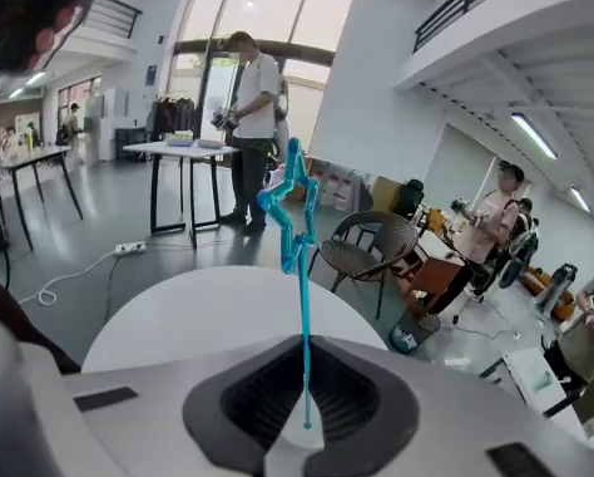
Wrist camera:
does the long table near (182,152) sit further than 1.8 metres away from the lens
It may not be in the frame, in which case answer 'None'.
No
In terms of depth, which comes first from the camera: the spot at pixel (186,176) or the spot at pixel (208,237)?
The spot at pixel (208,237)
